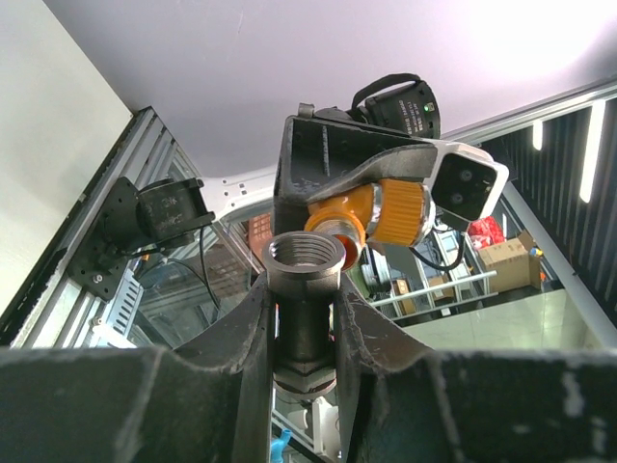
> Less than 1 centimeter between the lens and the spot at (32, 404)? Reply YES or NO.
NO
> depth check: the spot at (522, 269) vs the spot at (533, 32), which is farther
the spot at (522, 269)
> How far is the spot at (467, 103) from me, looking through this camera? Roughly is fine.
76 centimeters
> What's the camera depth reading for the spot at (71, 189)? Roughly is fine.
50 centimeters
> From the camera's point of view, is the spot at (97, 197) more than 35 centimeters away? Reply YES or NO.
YES
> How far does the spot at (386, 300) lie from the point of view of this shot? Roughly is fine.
416 centimeters
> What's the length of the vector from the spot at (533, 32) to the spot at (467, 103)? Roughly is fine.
16 centimeters
